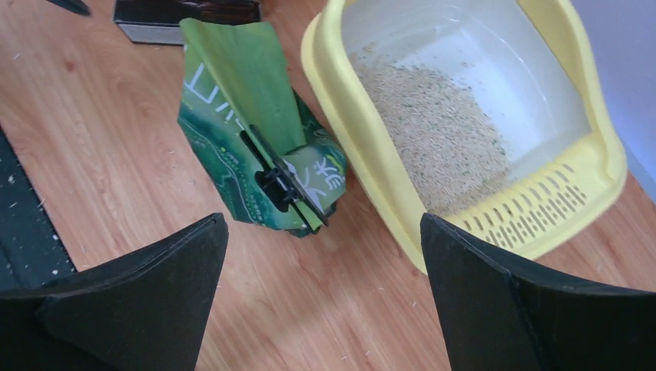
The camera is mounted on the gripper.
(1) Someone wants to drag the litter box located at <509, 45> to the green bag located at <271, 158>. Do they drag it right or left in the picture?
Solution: Left
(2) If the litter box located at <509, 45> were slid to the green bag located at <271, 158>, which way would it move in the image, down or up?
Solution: Down
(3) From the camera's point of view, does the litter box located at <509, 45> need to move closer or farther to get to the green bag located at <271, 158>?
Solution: Closer
